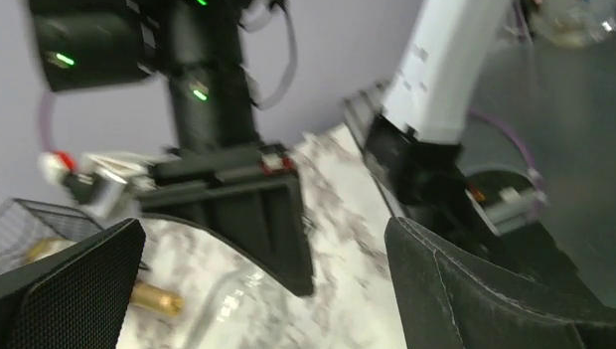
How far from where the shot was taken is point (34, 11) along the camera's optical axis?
0.231m

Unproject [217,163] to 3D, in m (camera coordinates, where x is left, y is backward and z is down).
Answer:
(0.055, -0.259, -0.007)

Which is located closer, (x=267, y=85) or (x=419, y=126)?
(x=419, y=126)

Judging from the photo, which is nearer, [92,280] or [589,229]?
[92,280]

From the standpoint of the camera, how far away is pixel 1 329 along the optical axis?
7.1 centimetres

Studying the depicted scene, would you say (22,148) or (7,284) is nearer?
(7,284)

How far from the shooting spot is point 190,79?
10.43 inches

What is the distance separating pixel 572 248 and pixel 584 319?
412 millimetres

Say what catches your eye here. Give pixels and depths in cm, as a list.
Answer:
- bottle (227, 327): 50.2 cm

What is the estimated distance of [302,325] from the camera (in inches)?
18.40

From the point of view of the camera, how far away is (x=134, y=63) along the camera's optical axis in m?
0.256

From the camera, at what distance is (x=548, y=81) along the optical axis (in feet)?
1.926

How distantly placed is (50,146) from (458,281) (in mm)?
736

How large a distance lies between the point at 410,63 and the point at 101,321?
0.335 meters

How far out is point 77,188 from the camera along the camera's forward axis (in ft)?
0.923

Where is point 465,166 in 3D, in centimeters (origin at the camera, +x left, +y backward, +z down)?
(-19.3, -54.1, -1.0)

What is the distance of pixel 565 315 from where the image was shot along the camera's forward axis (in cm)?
6.9

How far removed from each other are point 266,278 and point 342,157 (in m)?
0.215
